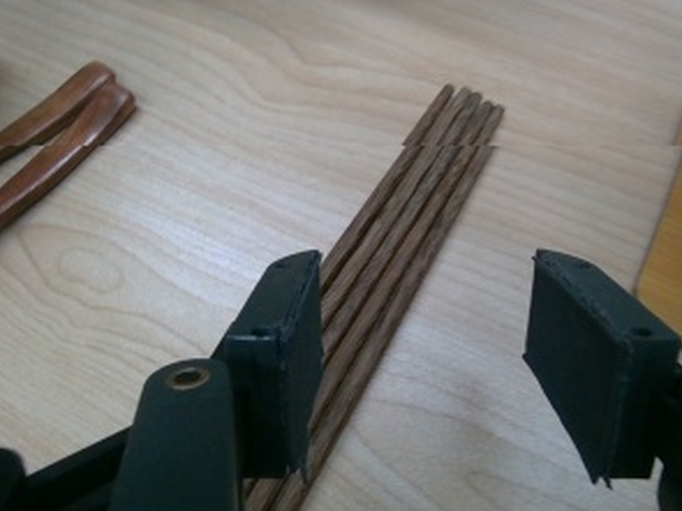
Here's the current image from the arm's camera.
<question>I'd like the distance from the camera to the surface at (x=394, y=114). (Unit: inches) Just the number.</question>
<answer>7.5</answer>
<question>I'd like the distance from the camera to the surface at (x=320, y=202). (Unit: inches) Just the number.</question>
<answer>6.9</answer>
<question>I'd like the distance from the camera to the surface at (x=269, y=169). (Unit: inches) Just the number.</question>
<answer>7.3</answer>
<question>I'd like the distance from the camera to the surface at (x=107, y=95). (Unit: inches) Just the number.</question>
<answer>7.9</answer>
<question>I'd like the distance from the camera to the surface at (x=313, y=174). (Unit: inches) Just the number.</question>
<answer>7.1</answer>
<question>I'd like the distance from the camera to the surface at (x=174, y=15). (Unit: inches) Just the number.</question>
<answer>9.0</answer>
